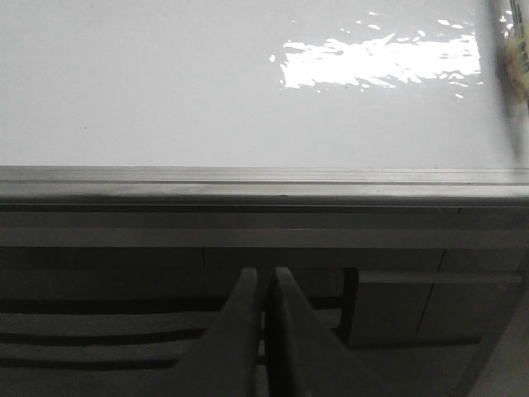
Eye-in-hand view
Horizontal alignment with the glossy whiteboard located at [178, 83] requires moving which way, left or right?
Left, I think.
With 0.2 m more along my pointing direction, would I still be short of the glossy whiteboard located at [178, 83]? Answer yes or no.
no
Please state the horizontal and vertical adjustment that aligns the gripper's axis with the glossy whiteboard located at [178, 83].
It's 0.051 m to the left and 0.040 m up in the gripper's frame.
